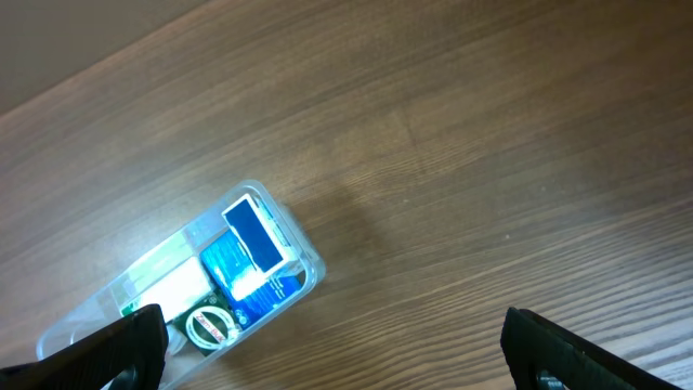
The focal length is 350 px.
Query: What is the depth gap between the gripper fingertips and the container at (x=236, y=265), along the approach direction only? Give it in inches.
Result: 10.4in.
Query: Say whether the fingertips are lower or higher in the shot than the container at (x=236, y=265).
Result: Lower.
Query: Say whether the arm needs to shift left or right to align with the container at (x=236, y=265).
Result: Left.
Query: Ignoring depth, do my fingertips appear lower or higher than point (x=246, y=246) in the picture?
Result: Lower.
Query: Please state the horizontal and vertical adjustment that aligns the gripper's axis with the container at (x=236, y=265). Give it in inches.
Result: 5.0in left, 6.9in down.
